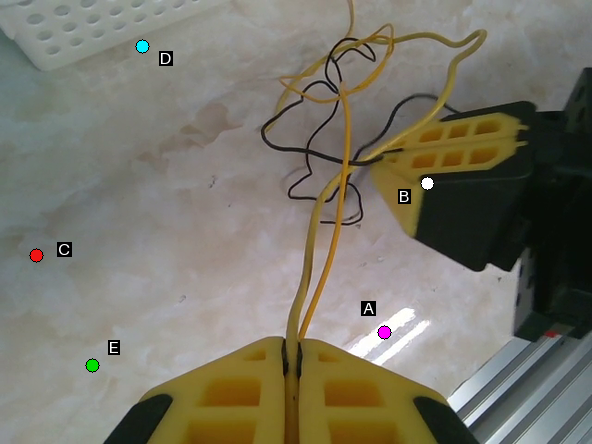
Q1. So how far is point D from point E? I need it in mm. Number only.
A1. 224

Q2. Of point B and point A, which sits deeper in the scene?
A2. point A

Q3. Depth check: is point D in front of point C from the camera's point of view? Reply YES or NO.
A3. NO.

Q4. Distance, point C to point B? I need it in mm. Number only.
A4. 232

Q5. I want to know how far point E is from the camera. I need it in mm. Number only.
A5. 225

